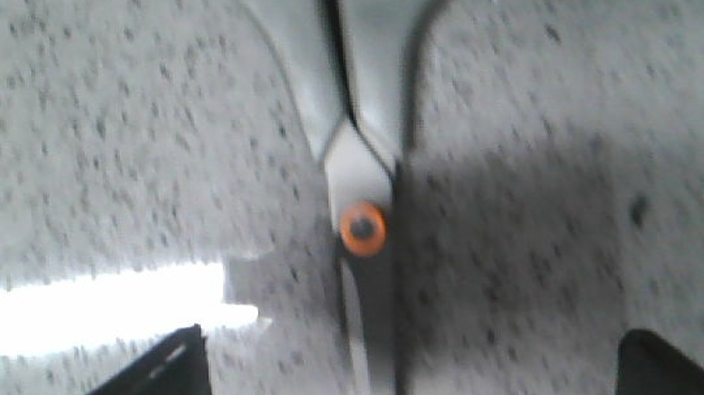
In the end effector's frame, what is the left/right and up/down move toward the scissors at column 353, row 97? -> Move the gripper 1.6 centimetres to the left and 4.1 centimetres up.
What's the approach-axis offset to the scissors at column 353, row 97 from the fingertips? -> Around 5.1 centimetres forward.
